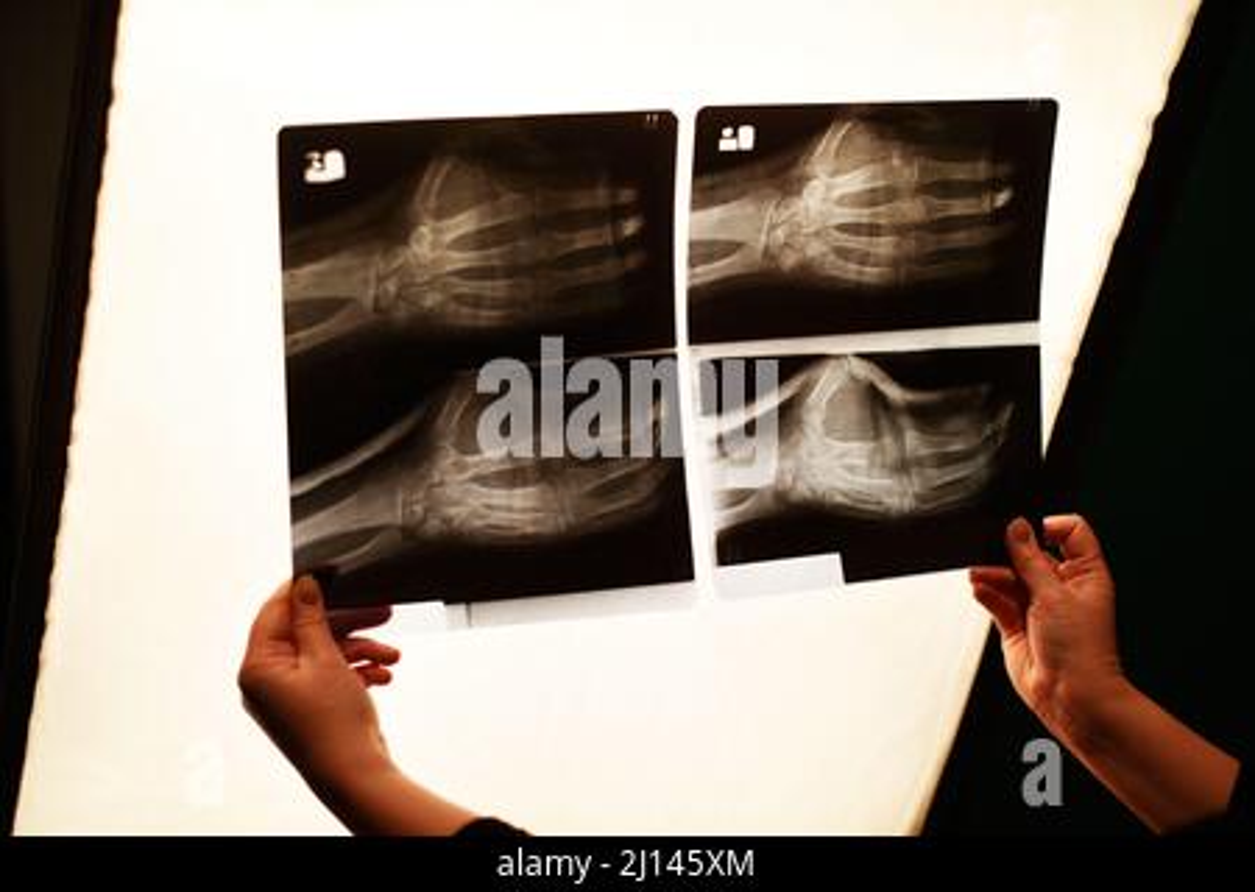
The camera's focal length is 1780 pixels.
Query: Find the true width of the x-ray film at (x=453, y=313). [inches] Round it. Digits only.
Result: 9
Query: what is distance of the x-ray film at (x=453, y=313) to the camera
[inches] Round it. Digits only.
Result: 43
